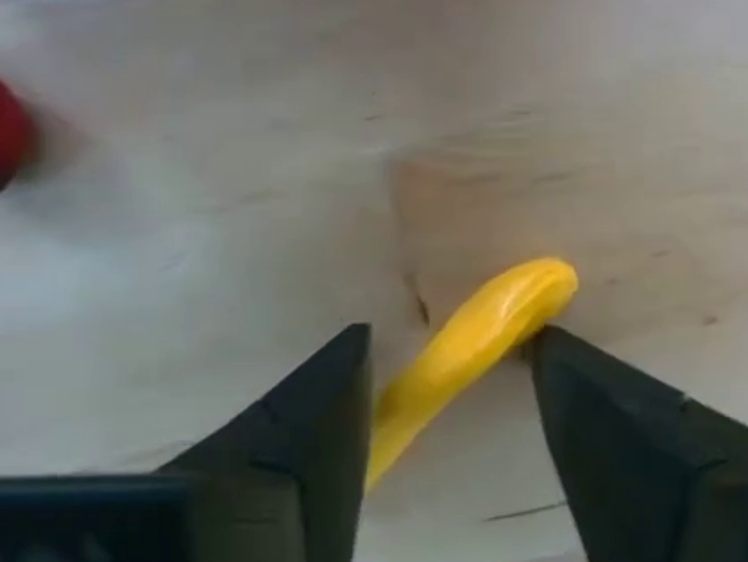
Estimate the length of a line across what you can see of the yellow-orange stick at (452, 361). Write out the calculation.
True size ≈ 1.1 cm
Opposite edges: (430, 338), (472, 382)
Apparent size = √((472 − 430)² + (382 − 338)²) = 61 px
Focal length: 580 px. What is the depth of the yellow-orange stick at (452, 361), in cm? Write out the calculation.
Depth = focal length × true size / apparent size = 580 × 1.1 / 61 = 10.5 cm
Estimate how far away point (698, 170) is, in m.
0.10
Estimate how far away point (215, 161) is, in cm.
10.6
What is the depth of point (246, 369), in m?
0.12
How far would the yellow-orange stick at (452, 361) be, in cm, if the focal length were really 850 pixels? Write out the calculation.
Depth = focal length × true size / apparent size = 850 × 1.1 / 61 = 15.3 cm
